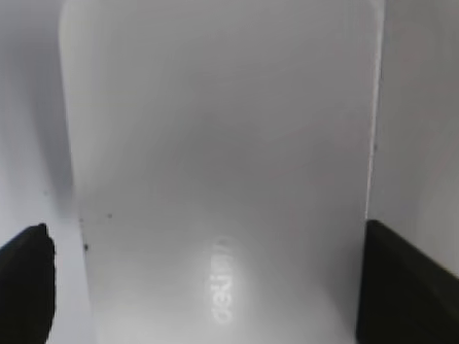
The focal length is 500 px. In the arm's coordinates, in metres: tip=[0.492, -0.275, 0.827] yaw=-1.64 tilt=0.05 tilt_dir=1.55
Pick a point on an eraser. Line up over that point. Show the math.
Eraser: pixel (218, 179)
Spot straight below the gripper: (200, 256)
Error right in the picture ≈ 0.003 m
Error up in the picture ≈ 0.023 m
Picture right, in the arm's axes = (cos(yaw), sin(yaw)) = (cos(-1.64), sin(-1.64)) = (-0.069, -0.998)
Picture up, in the arm's axes = (-sin(yaw), cos(yaw)) = (0.998, -0.069)
Move = error right × picture right + error up × picture up = 0.003 × (-0.069, -0.998) + 0.023 × (0.998, -0.069) = (0.023, -0.005) m
Goal = tip + move = (0.492, -0.275) + (0.023, -0.005) = (0.515, -0.280) m
Length of the move = √(0.023² + (-0.005)²) = 0.024 m
Lined up to begin with (within 0.02 m)? 0.024 ≥ 0.02, so no
